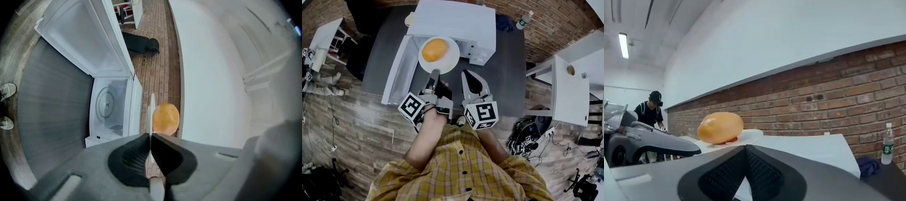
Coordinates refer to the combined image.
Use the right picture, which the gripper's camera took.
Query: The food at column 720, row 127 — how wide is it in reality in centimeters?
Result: About 6.0 centimeters
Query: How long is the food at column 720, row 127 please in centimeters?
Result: About 9.0 centimeters
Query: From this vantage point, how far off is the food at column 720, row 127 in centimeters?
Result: About 18.2 centimeters
